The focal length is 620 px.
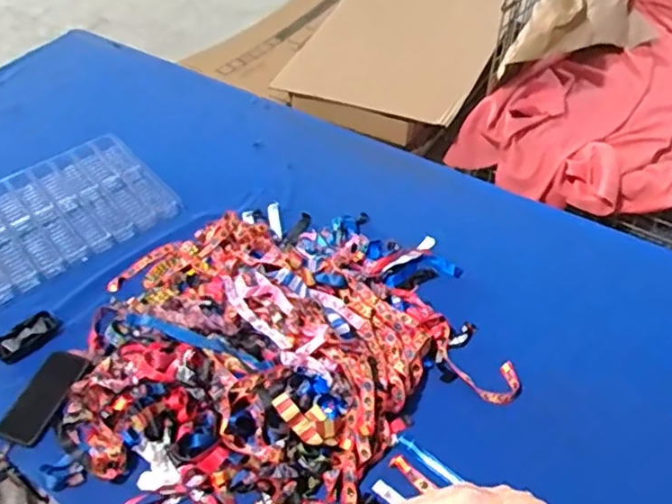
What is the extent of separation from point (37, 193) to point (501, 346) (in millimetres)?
1042

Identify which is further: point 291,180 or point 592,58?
point 592,58

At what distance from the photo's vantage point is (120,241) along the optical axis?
128.0cm

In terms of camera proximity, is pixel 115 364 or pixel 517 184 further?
pixel 517 184

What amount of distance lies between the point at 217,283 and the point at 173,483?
372 mm

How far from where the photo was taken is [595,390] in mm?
1012

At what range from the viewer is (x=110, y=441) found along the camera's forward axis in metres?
0.92

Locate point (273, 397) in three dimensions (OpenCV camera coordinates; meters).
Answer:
(-0.093, 0.216, 0.919)

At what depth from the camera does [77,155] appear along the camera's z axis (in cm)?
146.7

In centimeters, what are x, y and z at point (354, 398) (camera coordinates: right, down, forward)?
(2.8, 22.0, 93.1)

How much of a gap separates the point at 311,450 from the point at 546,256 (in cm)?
75.2

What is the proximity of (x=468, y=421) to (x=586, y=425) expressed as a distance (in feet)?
0.59

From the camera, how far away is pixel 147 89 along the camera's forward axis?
1.73 metres

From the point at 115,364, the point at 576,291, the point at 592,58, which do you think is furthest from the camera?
the point at 592,58

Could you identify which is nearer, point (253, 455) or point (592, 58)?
point (253, 455)

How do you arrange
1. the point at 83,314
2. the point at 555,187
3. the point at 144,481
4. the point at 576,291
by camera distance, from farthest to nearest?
the point at 555,187
the point at 576,291
the point at 83,314
the point at 144,481

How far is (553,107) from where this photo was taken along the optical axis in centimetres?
193.6

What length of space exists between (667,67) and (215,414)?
1.92 meters

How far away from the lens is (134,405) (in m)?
0.95

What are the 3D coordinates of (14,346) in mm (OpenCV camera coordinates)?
(-560, 164, 1079)

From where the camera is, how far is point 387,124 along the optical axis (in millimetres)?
2024

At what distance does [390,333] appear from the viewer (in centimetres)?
103.6

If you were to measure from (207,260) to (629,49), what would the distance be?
1.69 metres
